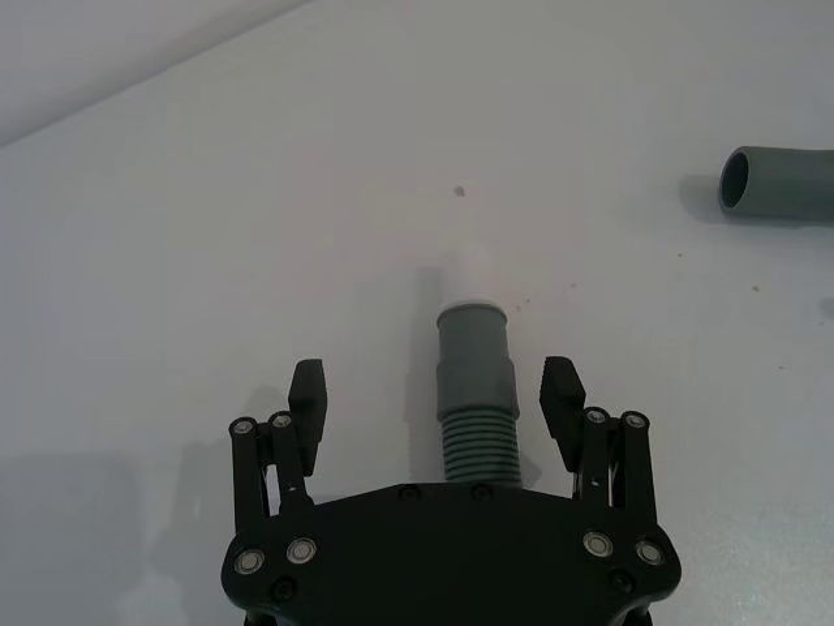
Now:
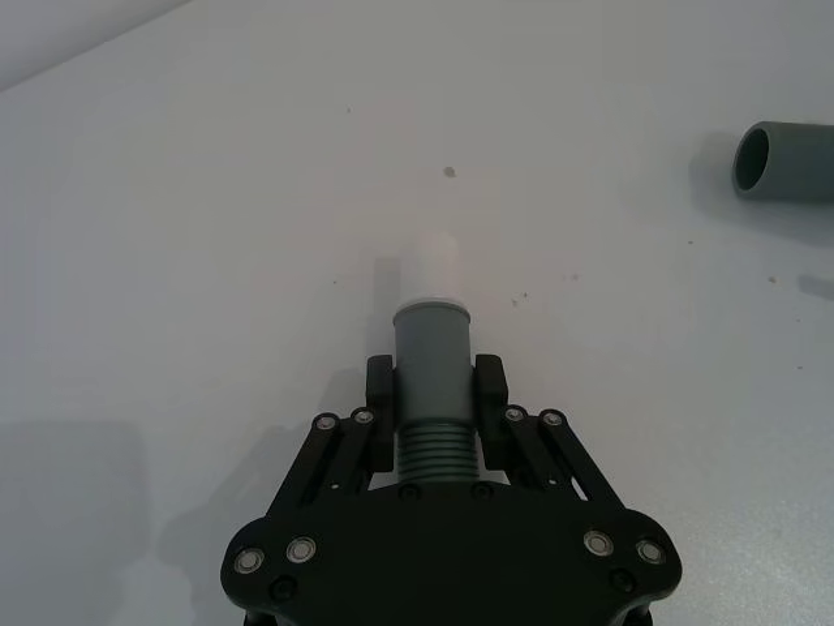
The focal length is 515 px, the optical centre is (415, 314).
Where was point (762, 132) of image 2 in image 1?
[743, 155]
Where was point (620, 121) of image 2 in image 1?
[616, 147]
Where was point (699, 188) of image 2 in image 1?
[689, 207]
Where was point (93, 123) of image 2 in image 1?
[138, 146]
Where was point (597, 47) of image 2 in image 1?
[594, 81]
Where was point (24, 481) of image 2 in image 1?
[76, 461]
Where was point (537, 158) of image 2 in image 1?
[540, 179]
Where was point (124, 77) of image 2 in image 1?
[166, 106]
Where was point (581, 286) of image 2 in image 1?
[581, 293]
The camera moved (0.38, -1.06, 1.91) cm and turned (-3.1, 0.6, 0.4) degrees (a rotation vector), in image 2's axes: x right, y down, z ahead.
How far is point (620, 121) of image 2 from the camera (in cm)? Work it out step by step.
In image 1: (616, 147)
Lens distortion: small
With the camera's turn undone = (616, 147) rotated by (3.1, -0.6, -0.4) degrees = (612, 115)
Disparity in x = 612 − 620 = -8 px, too small to triangulate
Estimated depth ≈ 25.3 cm
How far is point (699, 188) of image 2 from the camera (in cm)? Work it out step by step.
In image 1: (689, 207)
Lens distortion: small
With the camera's turn undone = (689, 207) rotated by (3.1, -0.6, -0.4) degrees = (685, 176)
Disparity in x = 685 − 699 = -14 px
Pixels from centre = 685 − 415 = 270 px
Depth = (focal length × move right − pixels from centre × move ahead) / disparity = (515 × 0.38 − 270 × 1.91) / (-14) = (195.7 − 515.7) / (-14) = -320 / (-14) = 22.9 cm
